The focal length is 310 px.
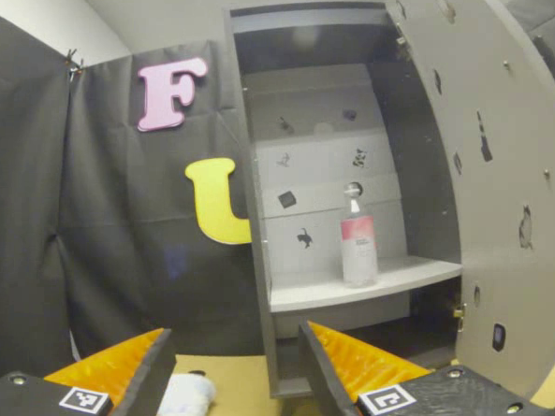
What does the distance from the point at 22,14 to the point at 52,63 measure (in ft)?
2.21

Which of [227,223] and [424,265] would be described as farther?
[227,223]

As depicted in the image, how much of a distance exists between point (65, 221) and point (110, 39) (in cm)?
205.6

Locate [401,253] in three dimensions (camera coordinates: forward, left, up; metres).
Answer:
(0.747, -0.335, -0.144)

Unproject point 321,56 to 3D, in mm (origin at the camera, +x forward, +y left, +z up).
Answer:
(721, -135, 466)

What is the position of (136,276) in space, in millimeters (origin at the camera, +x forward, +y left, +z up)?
(909, 467, -275)

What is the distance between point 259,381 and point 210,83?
3.852ft

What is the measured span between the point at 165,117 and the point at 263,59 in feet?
1.63

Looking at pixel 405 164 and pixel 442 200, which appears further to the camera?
pixel 405 164

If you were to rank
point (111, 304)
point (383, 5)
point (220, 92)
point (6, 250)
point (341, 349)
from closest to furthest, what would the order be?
point (341, 349), point (383, 5), point (6, 250), point (111, 304), point (220, 92)

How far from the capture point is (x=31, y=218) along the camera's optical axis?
30.45 inches

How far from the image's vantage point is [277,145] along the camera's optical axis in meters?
0.79

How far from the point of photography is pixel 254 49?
0.62 m

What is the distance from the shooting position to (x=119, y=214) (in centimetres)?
93.2

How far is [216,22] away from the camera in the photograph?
83.18 inches

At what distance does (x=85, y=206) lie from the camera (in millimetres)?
924

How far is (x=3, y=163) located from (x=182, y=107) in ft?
2.32

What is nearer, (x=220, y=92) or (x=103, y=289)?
(x=103, y=289)

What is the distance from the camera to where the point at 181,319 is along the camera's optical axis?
0.91 meters

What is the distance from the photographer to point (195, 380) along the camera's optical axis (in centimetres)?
55.8

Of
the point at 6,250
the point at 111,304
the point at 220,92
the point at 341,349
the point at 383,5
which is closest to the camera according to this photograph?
the point at 341,349

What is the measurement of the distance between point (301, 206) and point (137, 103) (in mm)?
806

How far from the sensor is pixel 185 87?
102.8 centimetres
